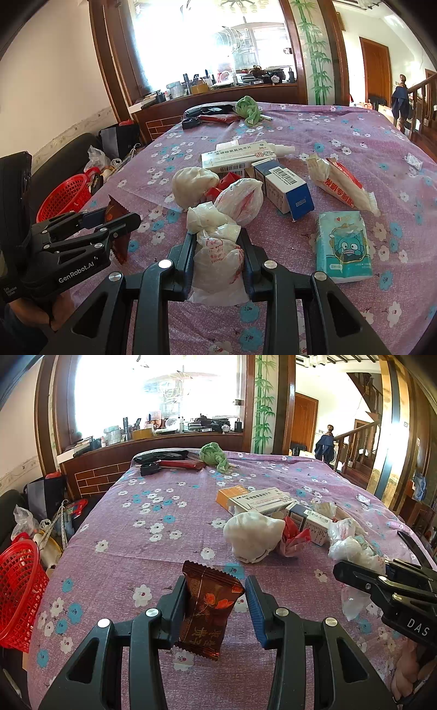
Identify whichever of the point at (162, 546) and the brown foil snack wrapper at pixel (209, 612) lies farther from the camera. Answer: The point at (162, 546) sits farther back.
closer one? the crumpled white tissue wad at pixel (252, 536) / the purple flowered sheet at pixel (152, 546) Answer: The crumpled white tissue wad is nearer the lens.
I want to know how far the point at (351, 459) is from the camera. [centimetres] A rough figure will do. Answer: Estimated at 220 centimetres.
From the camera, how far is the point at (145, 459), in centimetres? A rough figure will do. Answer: I'd estimate 52 centimetres.
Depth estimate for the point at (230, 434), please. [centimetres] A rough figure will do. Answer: About 76 centimetres.
